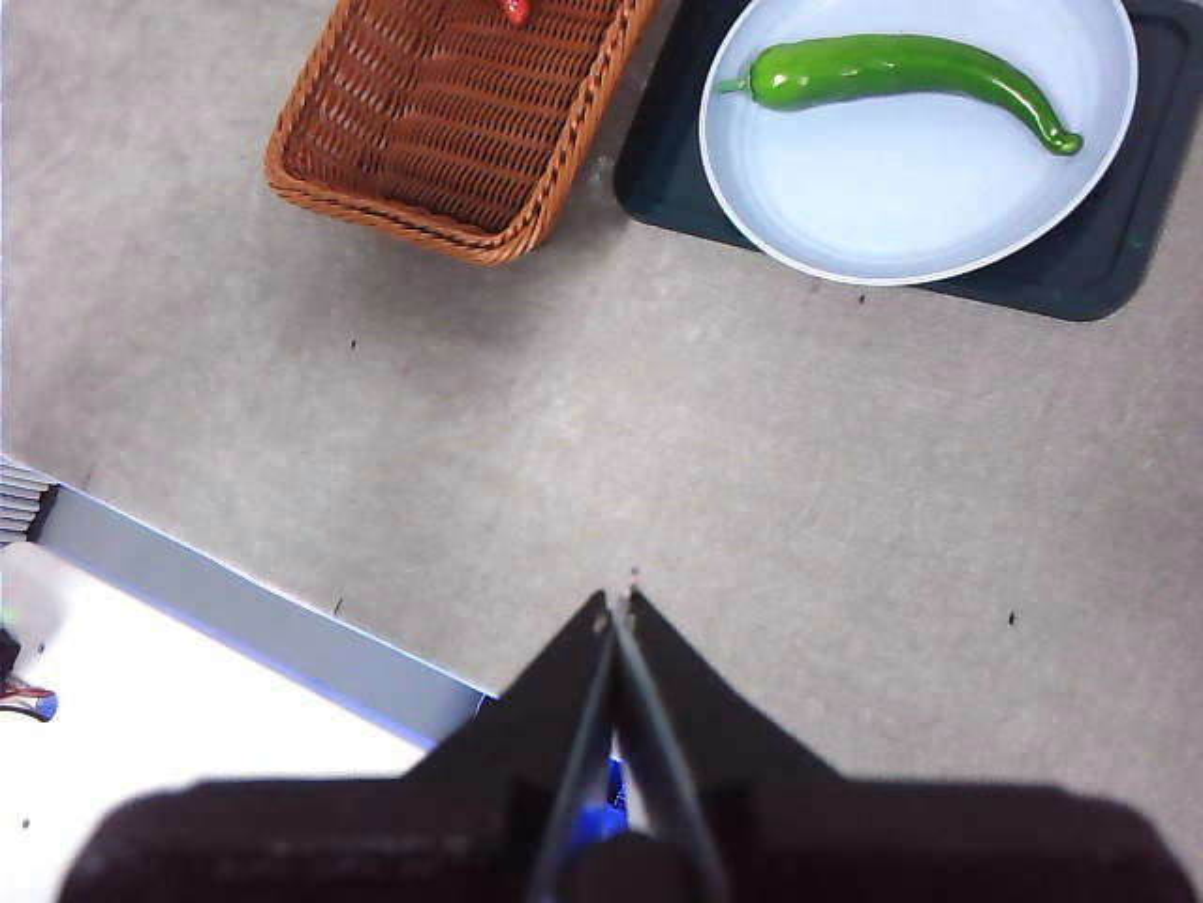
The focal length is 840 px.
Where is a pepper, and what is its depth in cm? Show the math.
Position in the image: (912, 70)
Edges: (756, 57), (1049, 104)
Size in pixels = √((1049 - 756)² + (104 - 57)²) = 297 px
Physical size ≈ 14.0 cm
Depth = focal length × physical size / size in pixels = 840 × 14.0 / 297 = 39.6 cm
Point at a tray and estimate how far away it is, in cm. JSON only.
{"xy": [1072, 283], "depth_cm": 38.8}
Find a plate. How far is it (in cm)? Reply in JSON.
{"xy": [940, 209], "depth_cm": 41.3}
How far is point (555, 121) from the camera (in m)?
0.490
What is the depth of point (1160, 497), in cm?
36.0
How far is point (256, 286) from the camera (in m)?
0.552
